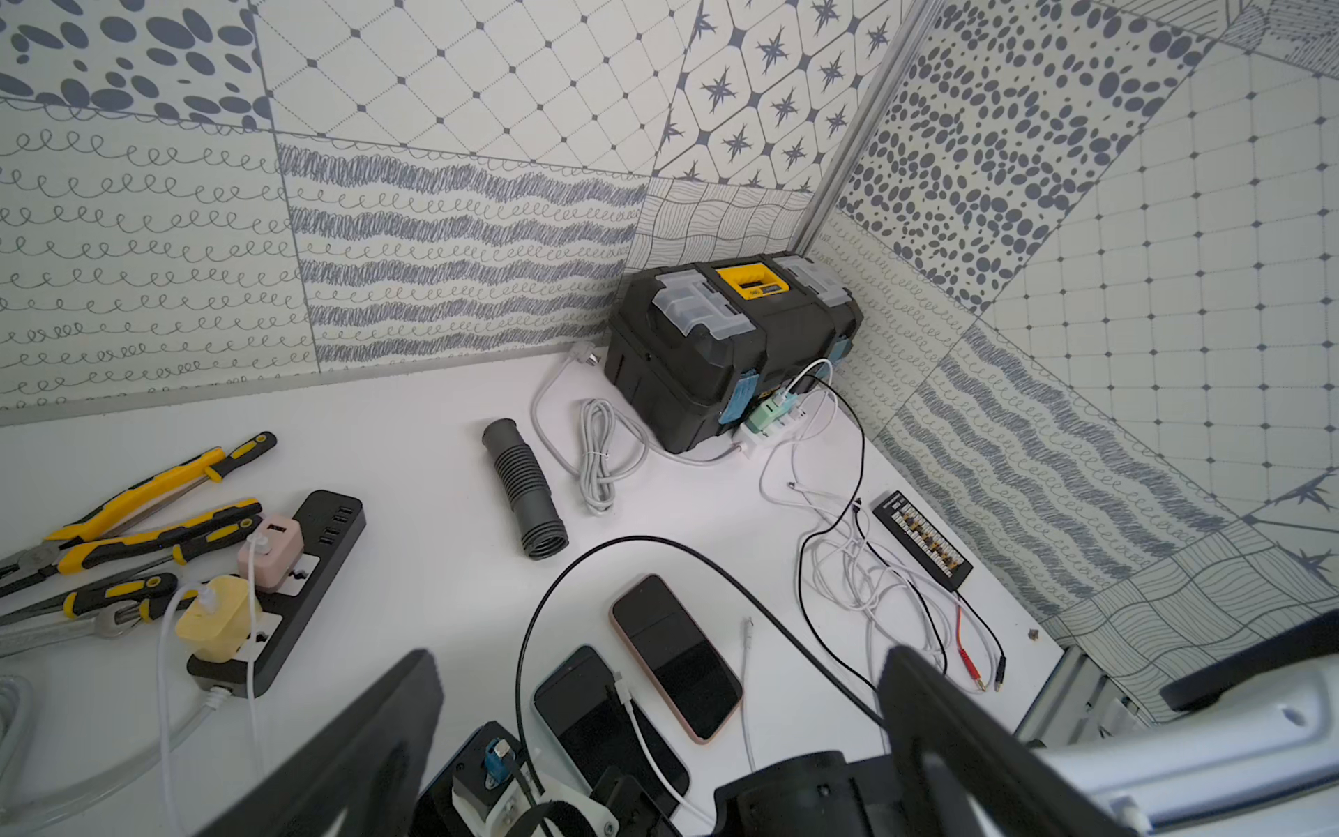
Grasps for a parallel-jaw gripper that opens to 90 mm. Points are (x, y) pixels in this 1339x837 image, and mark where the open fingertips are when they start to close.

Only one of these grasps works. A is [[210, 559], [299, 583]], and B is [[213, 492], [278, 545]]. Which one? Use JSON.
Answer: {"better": "A", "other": "finger_hits_object"}

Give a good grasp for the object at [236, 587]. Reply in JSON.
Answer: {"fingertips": [[147, 663], [234, 565]]}

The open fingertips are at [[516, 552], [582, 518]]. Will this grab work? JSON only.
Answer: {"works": false, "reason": "off_balance"}

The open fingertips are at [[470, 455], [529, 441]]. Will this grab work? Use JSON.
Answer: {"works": false, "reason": "off_balance"}

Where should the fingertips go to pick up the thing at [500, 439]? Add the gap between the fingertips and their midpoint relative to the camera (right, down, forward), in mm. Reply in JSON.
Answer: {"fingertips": [[492, 503], [552, 482]], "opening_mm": 73, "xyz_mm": [-159, 92, 544]}

